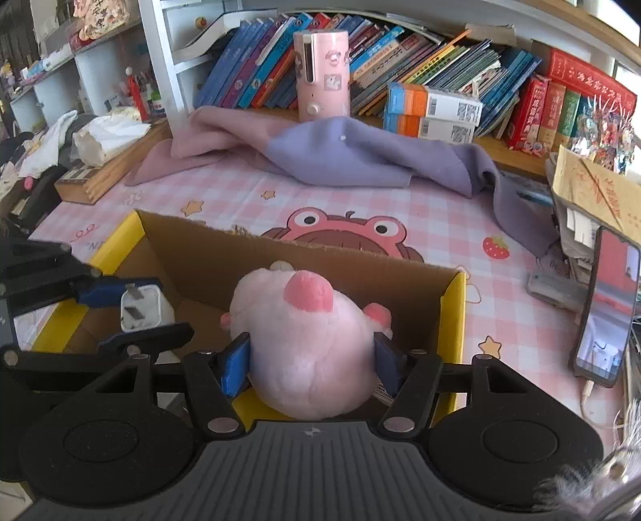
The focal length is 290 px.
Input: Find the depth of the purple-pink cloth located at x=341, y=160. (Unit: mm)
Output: Looks like 373 mm.
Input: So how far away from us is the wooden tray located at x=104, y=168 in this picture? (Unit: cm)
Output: Close to 44.0 cm.
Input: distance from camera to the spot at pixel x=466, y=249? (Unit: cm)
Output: Looks like 31.9 cm.
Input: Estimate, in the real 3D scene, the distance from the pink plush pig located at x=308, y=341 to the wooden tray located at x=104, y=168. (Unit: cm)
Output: The distance is about 54.4 cm.
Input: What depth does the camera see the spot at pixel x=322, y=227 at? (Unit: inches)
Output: Its depth is about 14.0 in.
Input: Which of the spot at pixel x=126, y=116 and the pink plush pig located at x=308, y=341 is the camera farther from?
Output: The spot at pixel x=126, y=116 is further away.
